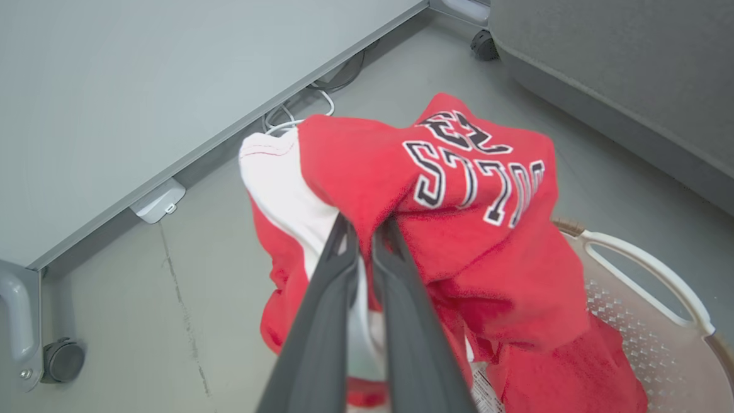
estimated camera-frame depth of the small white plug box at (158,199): 0.585 meters
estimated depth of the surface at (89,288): 0.558 meters
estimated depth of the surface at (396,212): 0.093 meters
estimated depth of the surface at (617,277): 0.268 meters
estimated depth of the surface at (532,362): 0.311 meters
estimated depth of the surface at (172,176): 0.599 meters
